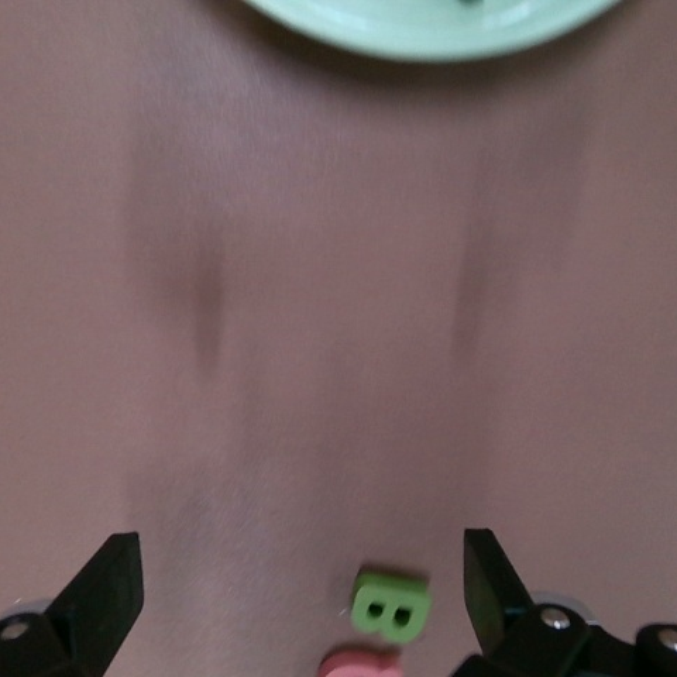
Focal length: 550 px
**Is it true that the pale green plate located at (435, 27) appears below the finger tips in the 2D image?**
no

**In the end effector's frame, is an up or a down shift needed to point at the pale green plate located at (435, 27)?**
up

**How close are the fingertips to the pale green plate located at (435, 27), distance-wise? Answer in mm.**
161

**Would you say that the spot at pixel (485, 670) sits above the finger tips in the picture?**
no

